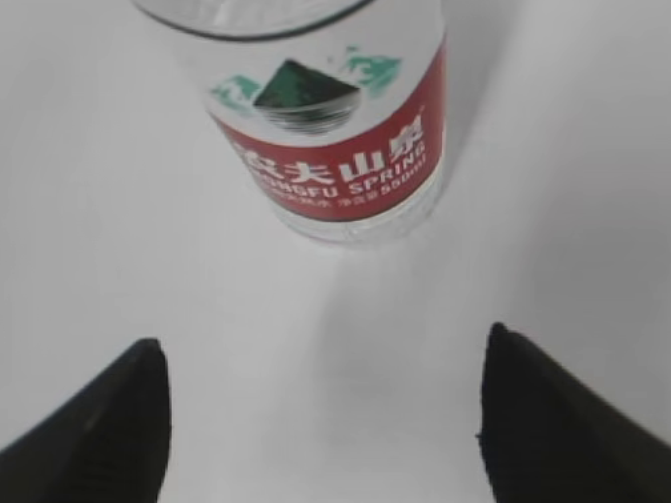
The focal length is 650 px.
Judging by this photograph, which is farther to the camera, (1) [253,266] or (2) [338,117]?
(1) [253,266]

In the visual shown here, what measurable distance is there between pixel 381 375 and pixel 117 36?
0.600 ft

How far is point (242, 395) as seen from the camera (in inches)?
8.73

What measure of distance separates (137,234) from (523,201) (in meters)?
0.142

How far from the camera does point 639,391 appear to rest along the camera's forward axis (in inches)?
7.92

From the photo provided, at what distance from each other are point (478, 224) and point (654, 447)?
0.149 meters

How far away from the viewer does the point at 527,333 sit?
0.697 ft

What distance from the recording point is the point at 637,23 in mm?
239

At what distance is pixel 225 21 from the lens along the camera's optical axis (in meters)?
0.114

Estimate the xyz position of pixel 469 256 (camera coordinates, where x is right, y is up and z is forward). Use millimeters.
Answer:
(46, -2, 224)

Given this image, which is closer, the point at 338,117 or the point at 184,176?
the point at 338,117

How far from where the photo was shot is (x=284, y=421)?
217 mm

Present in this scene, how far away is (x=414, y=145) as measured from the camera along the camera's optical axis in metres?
0.172

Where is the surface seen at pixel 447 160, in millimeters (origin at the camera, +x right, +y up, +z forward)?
(41, 33, 236)

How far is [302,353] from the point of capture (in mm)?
223

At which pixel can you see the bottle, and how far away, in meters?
[329,100], 0.136 meters

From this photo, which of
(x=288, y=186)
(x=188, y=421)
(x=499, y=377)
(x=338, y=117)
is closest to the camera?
(x=499, y=377)

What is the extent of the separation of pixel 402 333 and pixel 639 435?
0.447 feet
